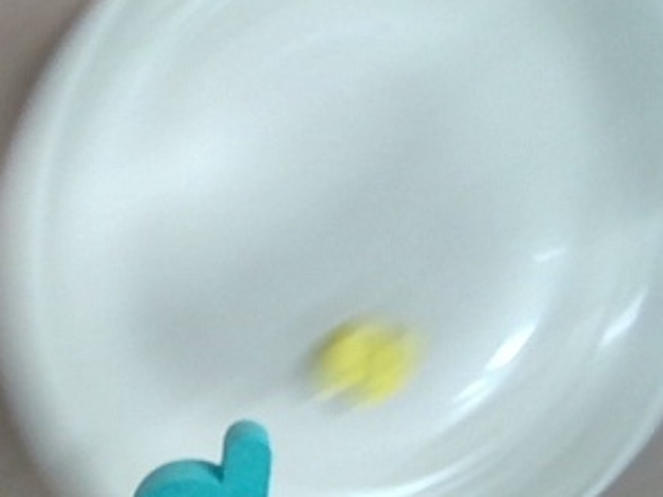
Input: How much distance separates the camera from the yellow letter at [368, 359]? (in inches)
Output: 9.7 inches
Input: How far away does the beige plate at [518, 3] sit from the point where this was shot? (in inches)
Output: 9.2 inches
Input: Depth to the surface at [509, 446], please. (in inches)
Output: 10.6 inches
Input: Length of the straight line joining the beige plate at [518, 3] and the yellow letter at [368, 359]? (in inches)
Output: 4.1 inches
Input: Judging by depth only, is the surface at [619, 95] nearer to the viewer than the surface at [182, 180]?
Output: no
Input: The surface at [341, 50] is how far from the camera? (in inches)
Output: 8.8 inches
